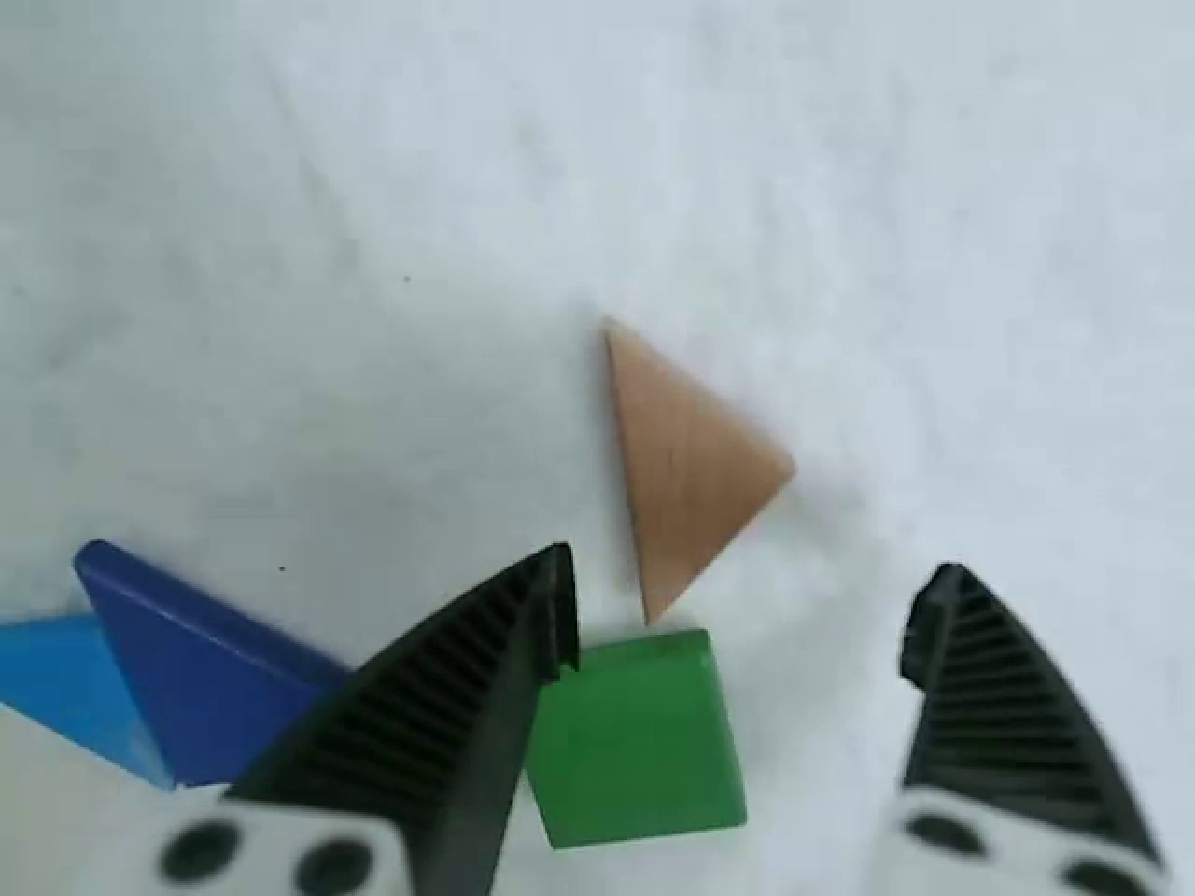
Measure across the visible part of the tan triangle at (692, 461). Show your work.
Physical size ≈ 2.3 cm
Opposite edges: (623, 473), (778, 448)
Size in the image = √((778 − 623)² + (473 − 448)²) = 157 px
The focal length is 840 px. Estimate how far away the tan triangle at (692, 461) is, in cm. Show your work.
Depth = focal length × physical size / size in the image = 840 × 2.3 / 157 = 12.3 cm
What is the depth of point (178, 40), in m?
0.109
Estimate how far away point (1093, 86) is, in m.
0.105
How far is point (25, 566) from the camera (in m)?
0.142
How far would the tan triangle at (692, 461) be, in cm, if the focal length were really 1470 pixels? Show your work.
Depth = focal length × physical size / size in the image = 1470 × 2.3 / 157 = 21.5 cm
